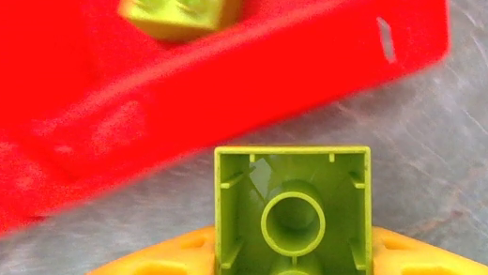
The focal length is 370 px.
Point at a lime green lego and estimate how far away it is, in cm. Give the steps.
Pixel: (295, 268)
Endpoints: (216, 240), (371, 240)
Size in pixels = 371 − 216 = 155 px
True size ≈ 3.2 cm
Depth = focal length × true size ÷ size in pixels = 370 × 3.2 ÷ 155 = 7.6 cm
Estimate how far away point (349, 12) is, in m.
0.085
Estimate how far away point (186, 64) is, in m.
0.086
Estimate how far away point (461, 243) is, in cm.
11.2
